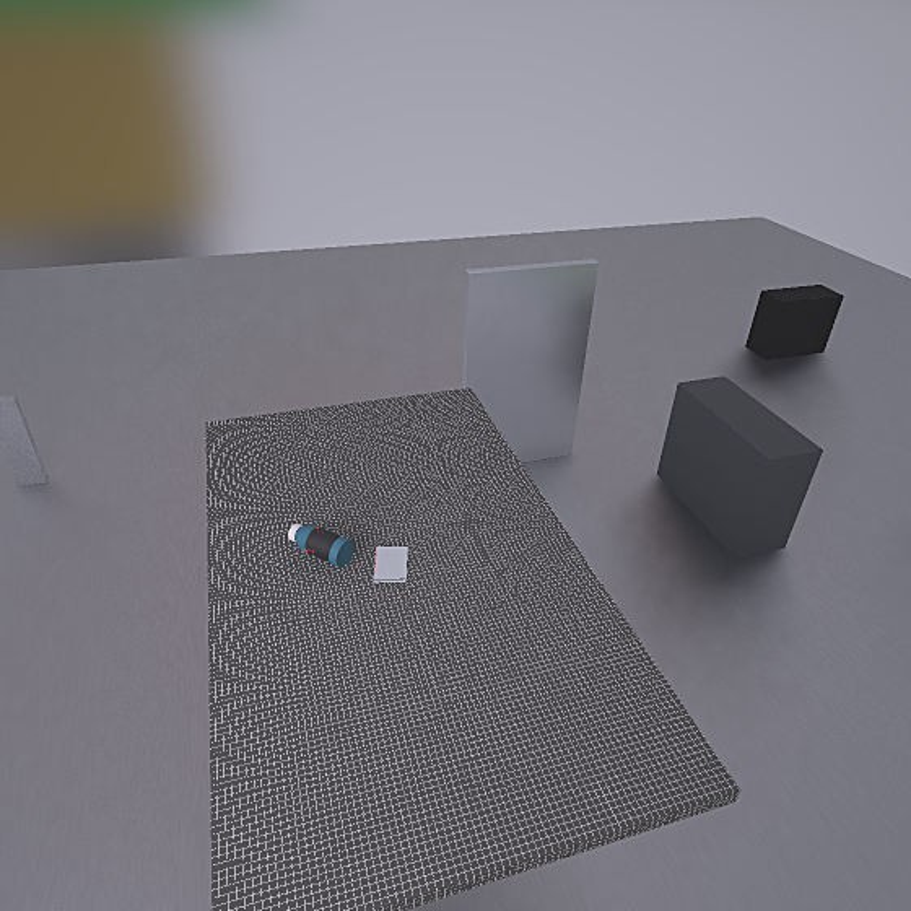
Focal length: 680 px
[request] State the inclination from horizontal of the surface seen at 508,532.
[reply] About 0 deg
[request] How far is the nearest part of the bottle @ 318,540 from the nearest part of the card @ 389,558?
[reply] About 38 millimeters
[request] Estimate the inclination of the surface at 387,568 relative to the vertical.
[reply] About 90 deg
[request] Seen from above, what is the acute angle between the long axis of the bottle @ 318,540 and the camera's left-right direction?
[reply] About 29 deg
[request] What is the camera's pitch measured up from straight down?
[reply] About 56 deg
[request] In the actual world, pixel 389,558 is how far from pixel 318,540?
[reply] About 124 millimeters
